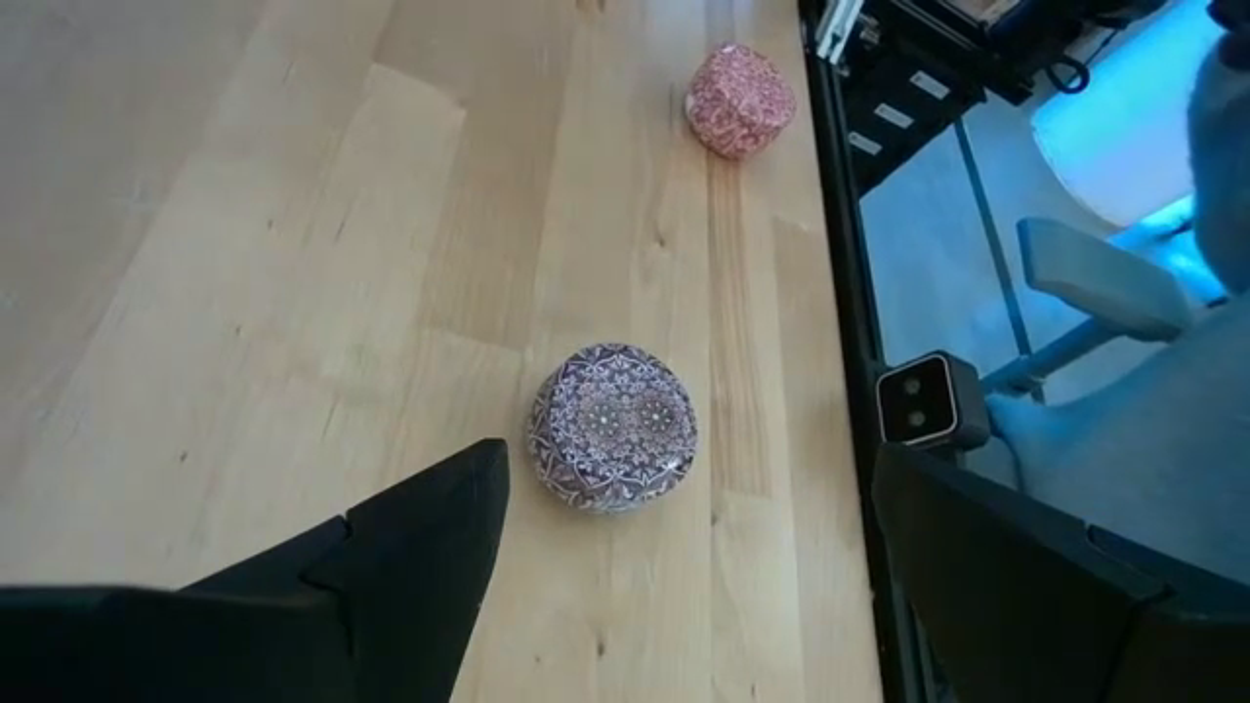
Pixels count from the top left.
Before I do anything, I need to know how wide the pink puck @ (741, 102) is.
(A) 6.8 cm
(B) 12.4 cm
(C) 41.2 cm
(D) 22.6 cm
A
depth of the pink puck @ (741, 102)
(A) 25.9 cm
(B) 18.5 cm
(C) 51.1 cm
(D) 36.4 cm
D
